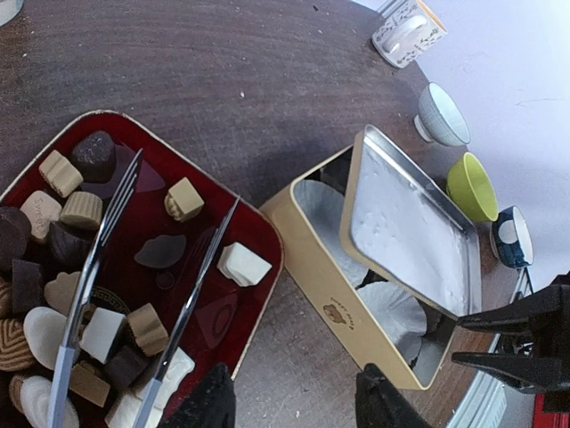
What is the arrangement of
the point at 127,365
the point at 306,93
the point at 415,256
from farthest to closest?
the point at 306,93 > the point at 415,256 > the point at 127,365

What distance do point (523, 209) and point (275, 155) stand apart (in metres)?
0.62

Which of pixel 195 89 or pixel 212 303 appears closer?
pixel 212 303

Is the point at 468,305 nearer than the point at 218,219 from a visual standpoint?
No

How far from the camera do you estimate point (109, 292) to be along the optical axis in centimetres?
14.7

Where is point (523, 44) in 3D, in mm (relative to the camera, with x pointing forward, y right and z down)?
(435, 498, -385)

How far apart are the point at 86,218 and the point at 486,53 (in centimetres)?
76.6

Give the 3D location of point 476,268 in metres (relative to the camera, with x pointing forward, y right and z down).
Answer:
(0.274, 0.195, 0.049)

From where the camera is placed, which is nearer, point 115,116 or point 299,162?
point 115,116

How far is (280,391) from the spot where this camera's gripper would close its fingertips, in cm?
11.2

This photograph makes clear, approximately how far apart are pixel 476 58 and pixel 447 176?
357 millimetres

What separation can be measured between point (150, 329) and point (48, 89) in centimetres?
18.8

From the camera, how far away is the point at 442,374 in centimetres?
28.3

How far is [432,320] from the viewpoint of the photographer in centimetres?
26.1

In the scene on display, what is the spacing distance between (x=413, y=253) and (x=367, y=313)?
0.227ft

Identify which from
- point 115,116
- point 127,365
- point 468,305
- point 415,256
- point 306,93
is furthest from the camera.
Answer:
point 306,93

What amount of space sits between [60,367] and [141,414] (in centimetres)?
4.4

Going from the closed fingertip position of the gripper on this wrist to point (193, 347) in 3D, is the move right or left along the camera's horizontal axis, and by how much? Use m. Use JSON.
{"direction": "left", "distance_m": 0.061}

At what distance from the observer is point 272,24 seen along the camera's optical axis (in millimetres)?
325

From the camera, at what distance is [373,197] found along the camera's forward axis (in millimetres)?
216

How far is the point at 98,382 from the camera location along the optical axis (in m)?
0.11

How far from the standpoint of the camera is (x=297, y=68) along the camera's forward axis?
31.6cm

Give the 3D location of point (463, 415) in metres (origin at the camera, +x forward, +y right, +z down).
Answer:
(0.284, 0.217, 0.245)

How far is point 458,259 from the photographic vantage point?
0.889 feet

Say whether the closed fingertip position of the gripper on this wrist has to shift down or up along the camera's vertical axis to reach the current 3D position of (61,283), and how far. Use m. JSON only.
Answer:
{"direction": "up", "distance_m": 0.022}

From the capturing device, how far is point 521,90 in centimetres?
47.9

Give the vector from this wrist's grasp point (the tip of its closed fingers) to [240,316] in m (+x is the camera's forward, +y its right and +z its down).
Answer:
(0.089, -0.034, 0.006)
